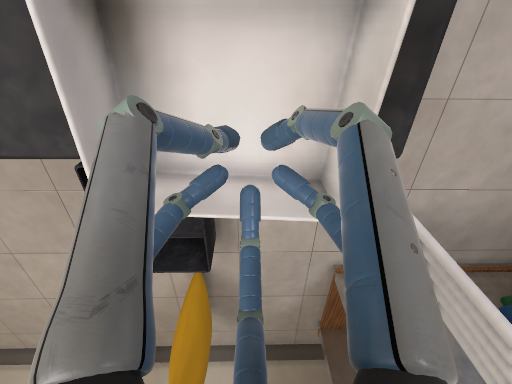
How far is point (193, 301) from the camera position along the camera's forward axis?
1366mm

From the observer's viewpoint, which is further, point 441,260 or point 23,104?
point 441,260

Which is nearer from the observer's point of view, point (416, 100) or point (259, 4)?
point (259, 4)

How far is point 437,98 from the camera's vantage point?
105.4cm

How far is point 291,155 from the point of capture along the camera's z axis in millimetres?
322

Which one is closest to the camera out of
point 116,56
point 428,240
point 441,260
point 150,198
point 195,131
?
point 150,198

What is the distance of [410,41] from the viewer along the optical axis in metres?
0.260

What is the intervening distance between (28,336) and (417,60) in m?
2.945

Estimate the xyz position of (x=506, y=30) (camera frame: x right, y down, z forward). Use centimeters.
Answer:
(91.9, -59.2, 92.5)

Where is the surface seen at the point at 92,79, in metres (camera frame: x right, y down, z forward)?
(-0.151, -0.104, 0.232)

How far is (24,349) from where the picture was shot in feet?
6.913

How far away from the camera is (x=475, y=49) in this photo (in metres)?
0.957

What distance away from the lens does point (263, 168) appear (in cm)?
33.2

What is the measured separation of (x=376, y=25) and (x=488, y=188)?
156.7 cm

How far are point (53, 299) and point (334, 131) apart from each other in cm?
233.4

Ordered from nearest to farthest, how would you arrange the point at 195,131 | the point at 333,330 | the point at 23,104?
the point at 195,131
the point at 23,104
the point at 333,330

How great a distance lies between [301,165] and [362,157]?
26.9 centimetres

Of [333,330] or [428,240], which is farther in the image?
[333,330]

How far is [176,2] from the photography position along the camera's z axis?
23.4cm

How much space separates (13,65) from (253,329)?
1.157ft

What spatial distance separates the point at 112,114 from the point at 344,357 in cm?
215.4

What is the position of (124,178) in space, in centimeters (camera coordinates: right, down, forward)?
(-3.0, -0.3, 5.7)

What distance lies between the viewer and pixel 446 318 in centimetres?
108.1
